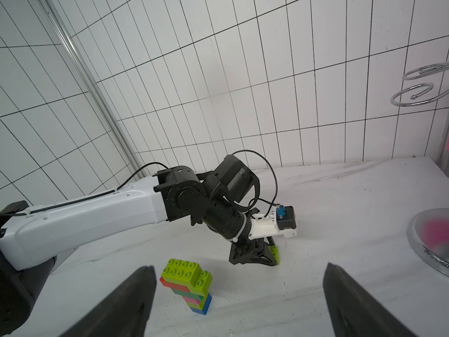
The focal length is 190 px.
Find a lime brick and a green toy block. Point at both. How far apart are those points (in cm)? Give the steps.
Lime brick: pixel (181, 271), depth ≈ 33.2 cm
Green toy block: pixel (185, 294), depth ≈ 34.6 cm
Gap in the image plane ≈ 4.5 cm
Depth gap = 34.6 - 33.2 = 1.4 cm
Distance = √(gap in the image plane² + depth gap²) = √(4.5² + 1.4²) = 4.7 cm
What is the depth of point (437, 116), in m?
0.503
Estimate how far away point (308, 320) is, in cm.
32.2
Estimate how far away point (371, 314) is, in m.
0.064
